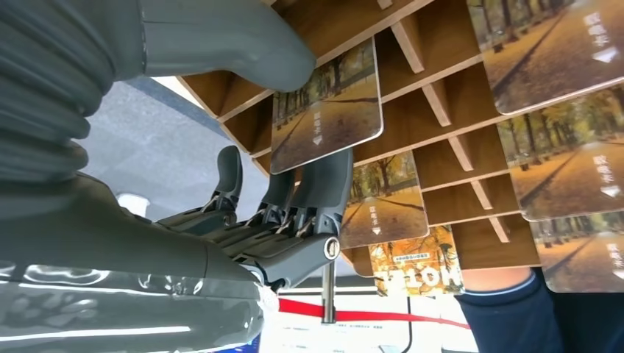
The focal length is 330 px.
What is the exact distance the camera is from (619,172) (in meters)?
0.121

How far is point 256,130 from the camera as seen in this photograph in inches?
7.56

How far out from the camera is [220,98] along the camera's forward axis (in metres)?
0.166

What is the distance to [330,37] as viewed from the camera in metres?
0.130

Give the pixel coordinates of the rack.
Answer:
(435, 125)
